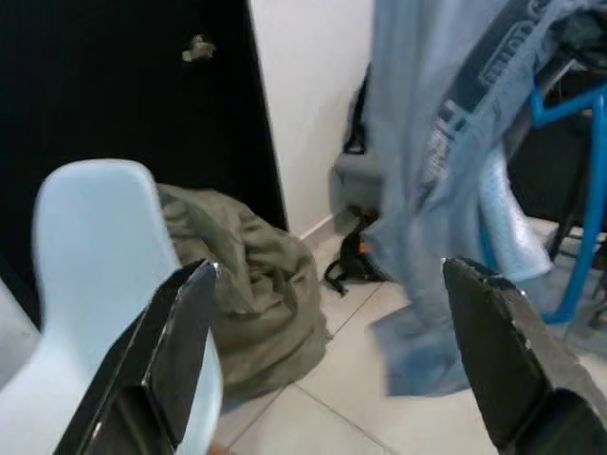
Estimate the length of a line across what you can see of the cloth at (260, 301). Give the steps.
Real span ≈ 51.0 cm
Endpoints: (223, 195), (289, 382)
Apparent span = √((289 − 223)² + (382 − 195)²) = 198 px
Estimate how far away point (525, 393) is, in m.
0.070
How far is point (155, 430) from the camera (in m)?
0.072
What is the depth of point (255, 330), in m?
0.880
